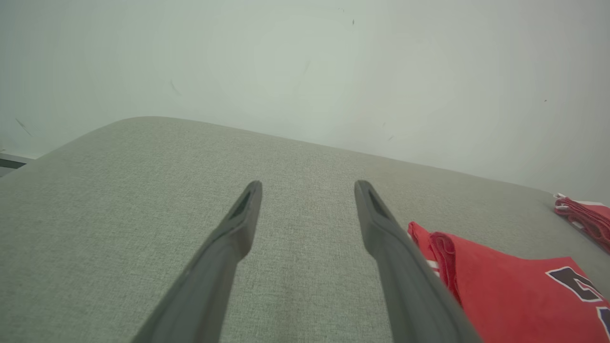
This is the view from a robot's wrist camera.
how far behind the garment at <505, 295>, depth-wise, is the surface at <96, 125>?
393 mm

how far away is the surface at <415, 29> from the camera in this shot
505 mm

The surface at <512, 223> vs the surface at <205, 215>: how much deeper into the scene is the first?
108 mm

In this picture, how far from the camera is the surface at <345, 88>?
564 mm

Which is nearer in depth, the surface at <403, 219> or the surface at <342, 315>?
The surface at <342, 315>

